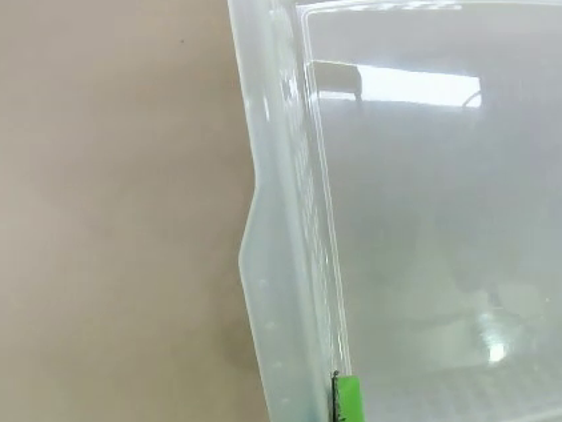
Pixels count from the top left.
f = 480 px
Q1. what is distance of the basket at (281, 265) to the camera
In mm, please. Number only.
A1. 97

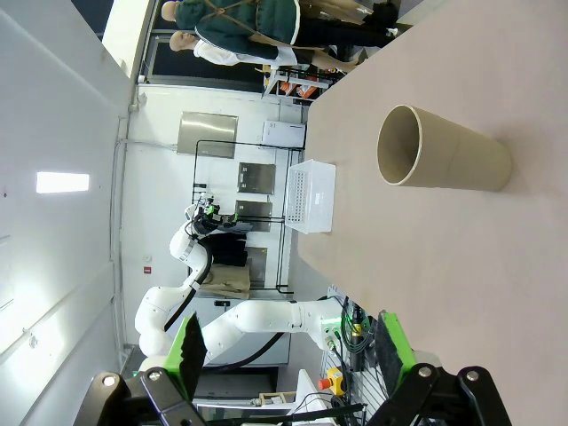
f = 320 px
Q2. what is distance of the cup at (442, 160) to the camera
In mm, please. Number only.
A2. 287

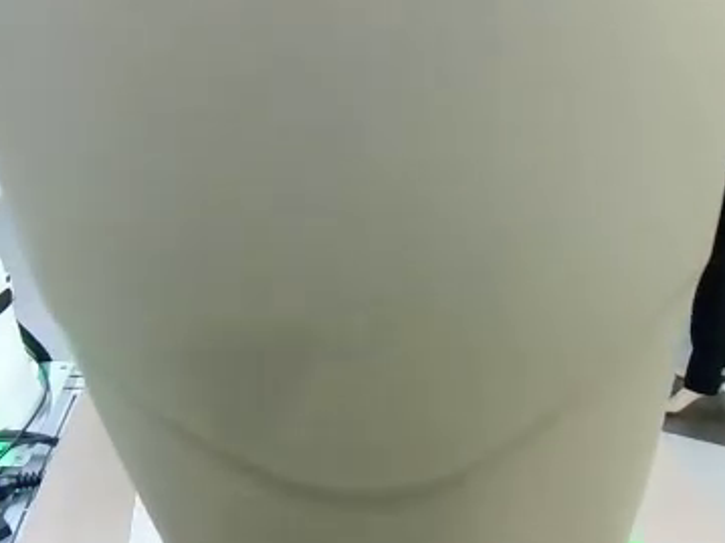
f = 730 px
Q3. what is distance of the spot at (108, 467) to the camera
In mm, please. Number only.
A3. 638

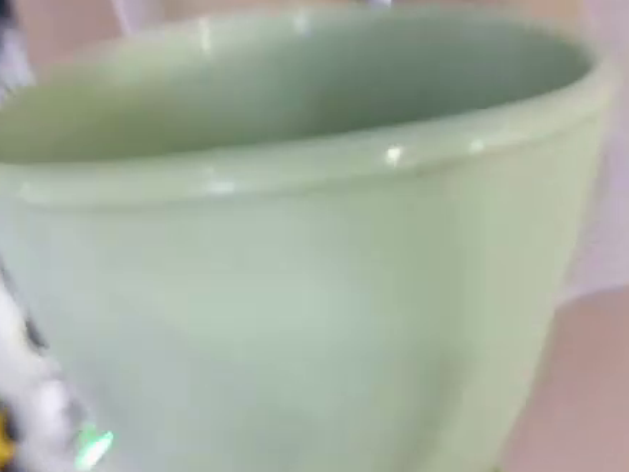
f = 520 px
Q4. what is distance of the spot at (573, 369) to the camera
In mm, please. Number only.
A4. 281

